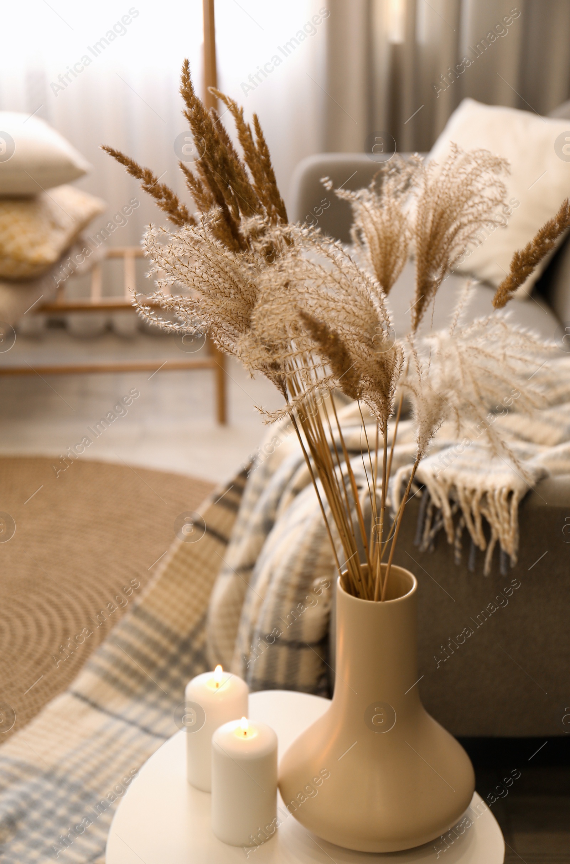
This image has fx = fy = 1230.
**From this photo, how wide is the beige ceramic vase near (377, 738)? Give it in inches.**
roughly 5.8 inches

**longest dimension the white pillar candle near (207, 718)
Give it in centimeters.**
I'd put the white pillar candle near (207, 718) at 12.1 centimeters.

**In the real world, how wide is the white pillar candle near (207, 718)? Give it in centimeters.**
I'd put it at 6.2 centimeters.

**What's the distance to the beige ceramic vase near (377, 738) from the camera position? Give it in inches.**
It's about 44.0 inches away.

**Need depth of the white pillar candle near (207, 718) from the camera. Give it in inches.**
48.2 inches from the camera.

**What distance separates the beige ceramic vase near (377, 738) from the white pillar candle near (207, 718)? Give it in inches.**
roughly 7.6 inches

